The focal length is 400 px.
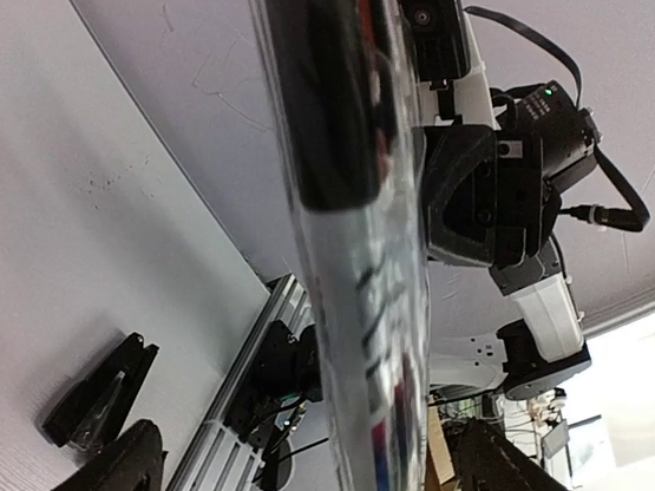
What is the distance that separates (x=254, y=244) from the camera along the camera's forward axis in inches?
25.27

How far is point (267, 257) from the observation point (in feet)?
2.139

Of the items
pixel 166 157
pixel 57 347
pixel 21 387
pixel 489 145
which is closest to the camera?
pixel 489 145

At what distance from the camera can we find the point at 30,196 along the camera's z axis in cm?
34.3

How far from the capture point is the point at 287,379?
500 millimetres

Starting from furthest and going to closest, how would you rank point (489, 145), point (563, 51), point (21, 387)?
point (563, 51), point (21, 387), point (489, 145)

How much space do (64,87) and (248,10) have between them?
0.876ft

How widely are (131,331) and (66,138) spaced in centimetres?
24.6

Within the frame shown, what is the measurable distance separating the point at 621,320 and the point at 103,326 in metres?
0.750

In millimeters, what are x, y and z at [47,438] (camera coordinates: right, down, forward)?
(-251, 177, 273)

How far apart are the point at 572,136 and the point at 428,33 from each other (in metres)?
0.126

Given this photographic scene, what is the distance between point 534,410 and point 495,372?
2387 mm

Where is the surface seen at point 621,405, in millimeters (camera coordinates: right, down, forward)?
(3376, 1839, 3514)

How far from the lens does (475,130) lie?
165 millimetres

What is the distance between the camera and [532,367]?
0.412 meters

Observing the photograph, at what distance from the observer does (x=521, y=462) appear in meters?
0.070

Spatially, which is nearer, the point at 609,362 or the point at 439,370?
the point at 439,370

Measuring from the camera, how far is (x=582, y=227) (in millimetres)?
509

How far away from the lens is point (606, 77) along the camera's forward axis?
15.54 inches

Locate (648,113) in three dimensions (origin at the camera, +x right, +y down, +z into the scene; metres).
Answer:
(0.432, -0.173, 0.400)

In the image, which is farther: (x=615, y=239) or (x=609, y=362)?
(x=609, y=362)

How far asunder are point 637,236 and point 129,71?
0.822m
